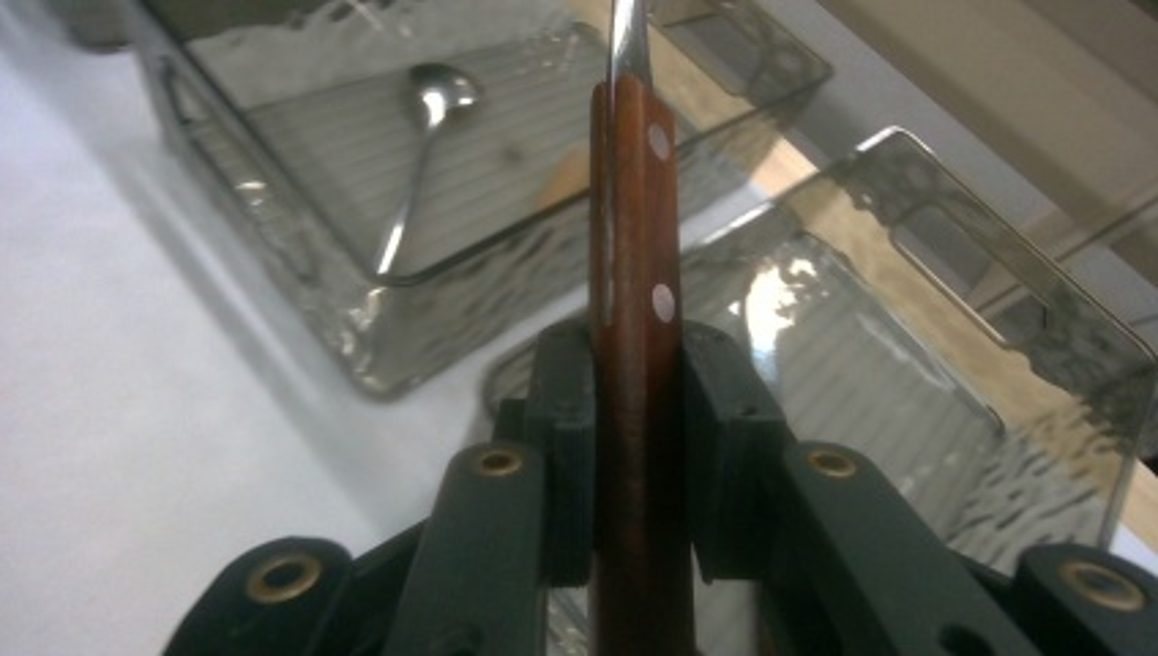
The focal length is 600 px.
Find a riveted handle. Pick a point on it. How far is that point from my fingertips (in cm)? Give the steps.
Where the fingertips would meet: at (625, 363), depth ≈ 11.2 cm
Riveted handle: at (634, 274), depth ≈ 7.8 cm
Ahead = object depth − fingertip depth = 7.8 − 11.2 = -3.4 cm
Right of the fingertips ≈ -0.1 cm
Down from the fingertips ≈ -1.4 cm
Total distance = √(ahead² + right² + down²) = √((-3.4)² + (-0.1)² + (-1.4)²) = 3.7 cm
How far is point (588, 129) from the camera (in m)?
0.325
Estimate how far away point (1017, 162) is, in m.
1.296
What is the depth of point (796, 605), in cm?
5.9
